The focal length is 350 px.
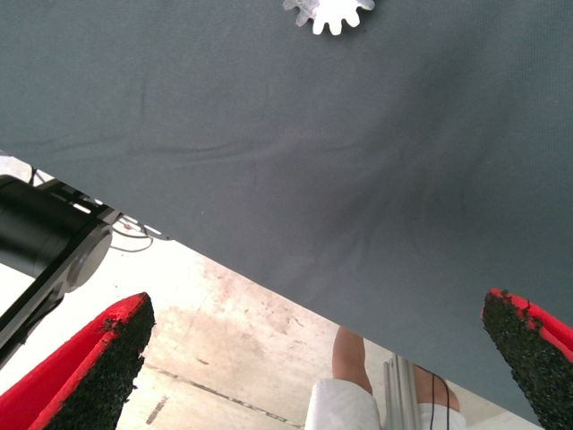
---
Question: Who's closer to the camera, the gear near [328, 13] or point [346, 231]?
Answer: the gear near [328, 13]

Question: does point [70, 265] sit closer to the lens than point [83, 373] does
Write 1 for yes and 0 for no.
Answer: 0

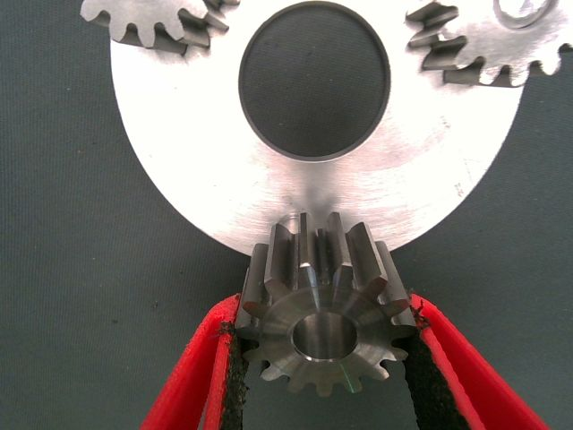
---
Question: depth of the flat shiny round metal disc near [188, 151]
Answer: 128 millimeters

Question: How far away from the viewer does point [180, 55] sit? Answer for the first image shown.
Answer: 182 millimeters

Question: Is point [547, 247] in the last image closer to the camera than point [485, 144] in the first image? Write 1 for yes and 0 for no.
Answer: 1

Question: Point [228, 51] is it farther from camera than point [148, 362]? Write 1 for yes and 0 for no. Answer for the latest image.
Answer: 0

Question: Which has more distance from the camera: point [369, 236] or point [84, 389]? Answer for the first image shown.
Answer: point [369, 236]

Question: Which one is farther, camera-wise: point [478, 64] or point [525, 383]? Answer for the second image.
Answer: point [525, 383]

